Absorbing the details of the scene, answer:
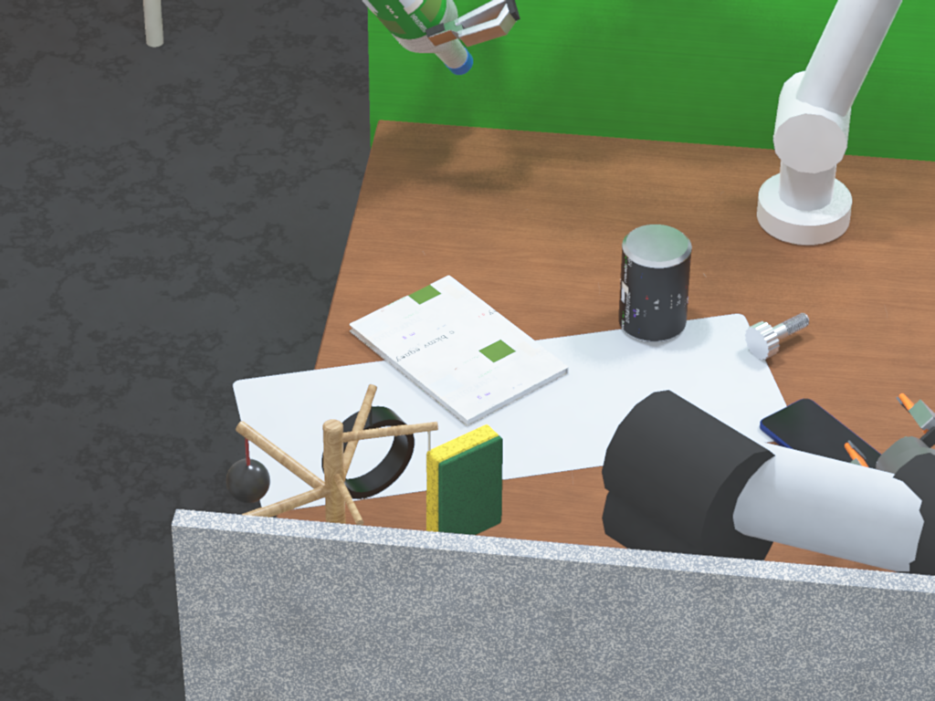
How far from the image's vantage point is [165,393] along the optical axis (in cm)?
400.0

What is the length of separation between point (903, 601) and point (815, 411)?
672mm

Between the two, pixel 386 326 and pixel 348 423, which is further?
pixel 386 326

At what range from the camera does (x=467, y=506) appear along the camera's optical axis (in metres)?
2.665

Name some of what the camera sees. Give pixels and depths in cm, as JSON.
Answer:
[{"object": "ball", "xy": [247, 481], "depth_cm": 271.9}, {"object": "sponge", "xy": [465, 483], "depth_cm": 264.4}]

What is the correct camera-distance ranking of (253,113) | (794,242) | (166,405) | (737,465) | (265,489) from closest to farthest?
1. (737,465)
2. (265,489)
3. (794,242)
4. (166,405)
5. (253,113)

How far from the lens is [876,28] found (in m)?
3.053

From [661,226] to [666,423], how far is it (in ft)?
1.825

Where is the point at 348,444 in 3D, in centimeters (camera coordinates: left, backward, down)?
(11.2, -268.1, 8.9)

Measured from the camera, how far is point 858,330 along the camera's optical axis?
310.4cm

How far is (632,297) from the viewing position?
3053 millimetres

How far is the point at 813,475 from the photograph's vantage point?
2.534m

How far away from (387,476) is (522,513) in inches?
6.36

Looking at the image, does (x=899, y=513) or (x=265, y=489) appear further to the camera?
(x=265, y=489)

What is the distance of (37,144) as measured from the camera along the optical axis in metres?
4.464

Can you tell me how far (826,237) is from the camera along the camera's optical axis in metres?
3.216

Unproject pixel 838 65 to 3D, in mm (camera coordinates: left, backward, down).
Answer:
(-401, -3087, -308)

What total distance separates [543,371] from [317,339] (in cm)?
110.6
